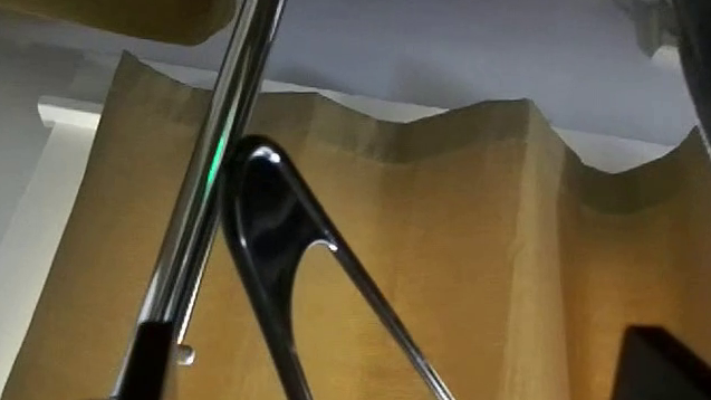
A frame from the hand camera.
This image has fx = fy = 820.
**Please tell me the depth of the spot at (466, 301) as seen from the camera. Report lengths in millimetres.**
1036

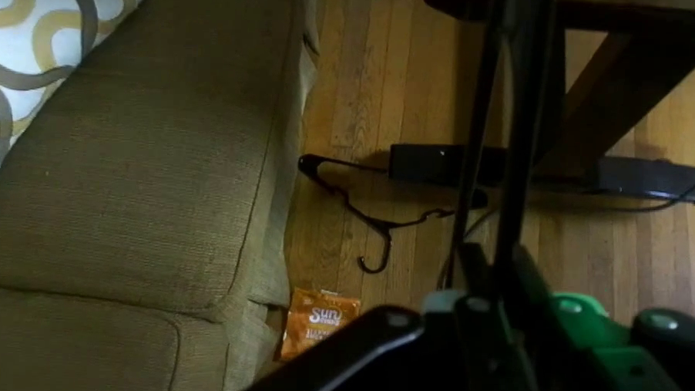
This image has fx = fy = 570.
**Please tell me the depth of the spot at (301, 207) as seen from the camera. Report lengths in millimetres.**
1278

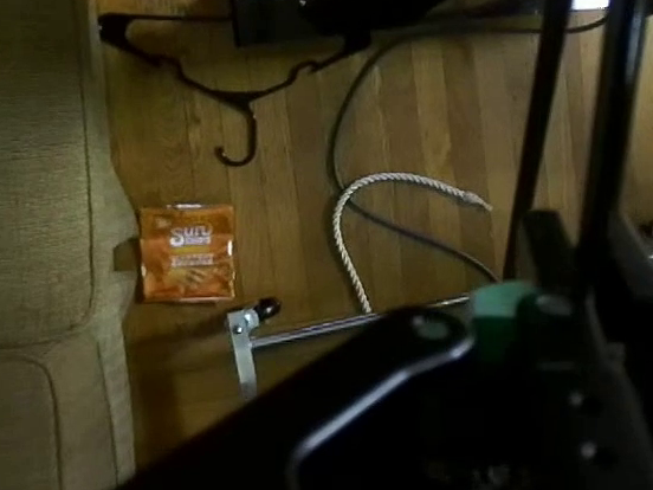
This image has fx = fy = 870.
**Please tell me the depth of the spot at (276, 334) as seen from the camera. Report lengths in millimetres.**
1440

